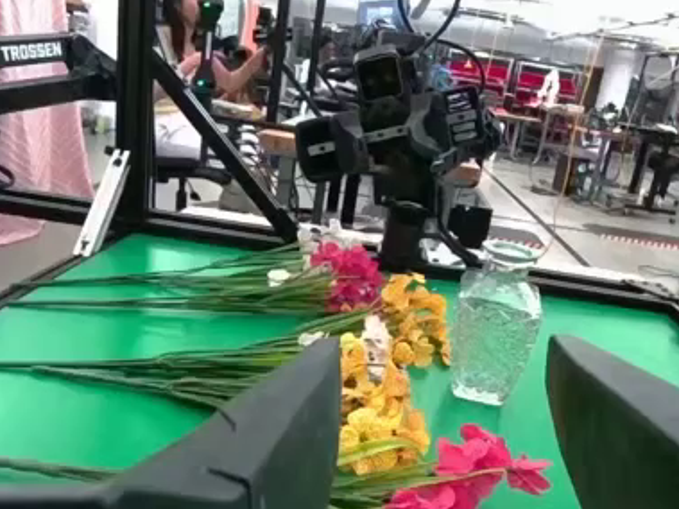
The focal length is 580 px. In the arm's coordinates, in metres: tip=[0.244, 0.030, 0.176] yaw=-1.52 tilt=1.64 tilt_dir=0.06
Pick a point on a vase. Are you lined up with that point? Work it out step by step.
Vase: pixel (498, 325)
Where the gripper would land if lowered vertically: below the picture
Offset right in the picture ~ 0.103 m
Offset up in the picture ~ 0.325 m
Picture right, in the arm's axes = (cos(yaw), sin(yaw)) = (cos(-1.52), sin(-1.52)) = (0.051, -0.999)
Picture up, in the arm's axes = (-sin(yaw), cos(yaw)) = (0.999, 0.051)
Move = offset right * picture right + offset up * picture up = 0.103 * (0.051, -0.999) + 0.325 * (0.999, 0.051) = (0.330, -0.086) m
Target = tip + move = (0.244, 0.030) + (0.330, -0.086) = (0.574, -0.056) m
Length of the move = sqrt(0.330**2 + (-0.086)**2) = 0.341 m
Lined up (within 0.02 m)? 0.341 >= 0.02, so no
